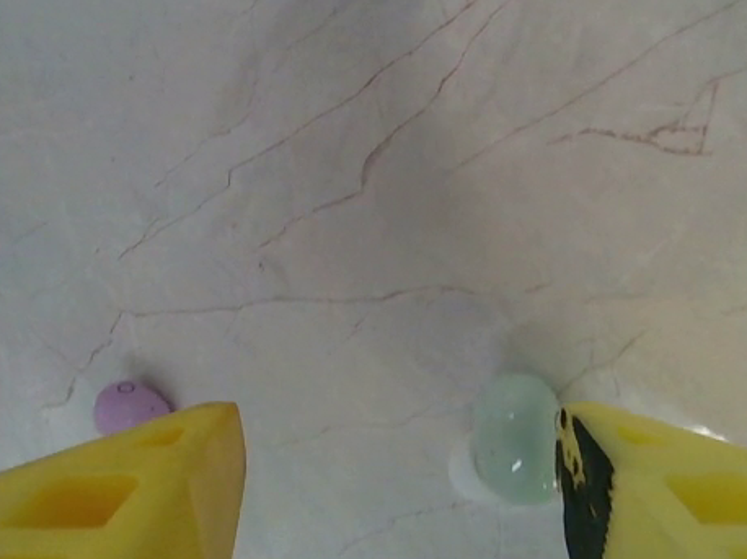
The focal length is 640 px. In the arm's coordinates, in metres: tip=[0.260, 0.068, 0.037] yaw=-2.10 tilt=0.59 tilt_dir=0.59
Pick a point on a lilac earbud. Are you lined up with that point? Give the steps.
Lilac earbud: pixel (129, 406)
Going straight down, the gripper lands at: (477, 358)
Error right in the image ≈ -0.091 m
Error up in the image ≈ -0.032 m
Image right, in the arm's axes = (cos(yaw), sin(yaw)) = (cos(-2.10), sin(-2.10)) = (-0.505, -0.863)
Image up, in the arm's axes = (-sin(yaw), cos(yaw)) = (0.863, -0.505)
Move = error right × image right + error up × image up = -0.091 × (-0.505, -0.863) + (-0.032) × (0.863, -0.505) = (0.018, 0.095) m
Target = tip + move = (0.260, 0.068) + (0.018, 0.095) = (0.278, 0.163) m
Distance to move = √(0.018² + 0.095²) = 0.097 m
Lined up (within 0.02 m)? 0.097 ≥ 0.02, so no
